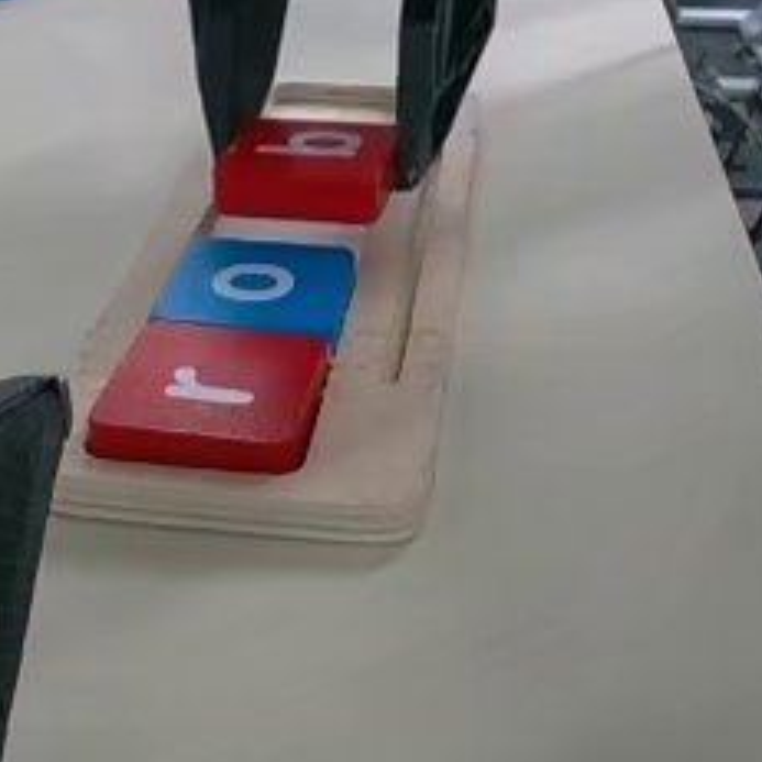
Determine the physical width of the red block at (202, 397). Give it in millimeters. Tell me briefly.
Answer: About 31 millimeters, judging by the image.
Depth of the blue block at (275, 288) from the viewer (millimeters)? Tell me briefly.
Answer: It's 217 millimeters away.
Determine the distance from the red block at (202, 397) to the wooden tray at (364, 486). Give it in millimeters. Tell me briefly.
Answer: About 29 millimeters, straight-line.
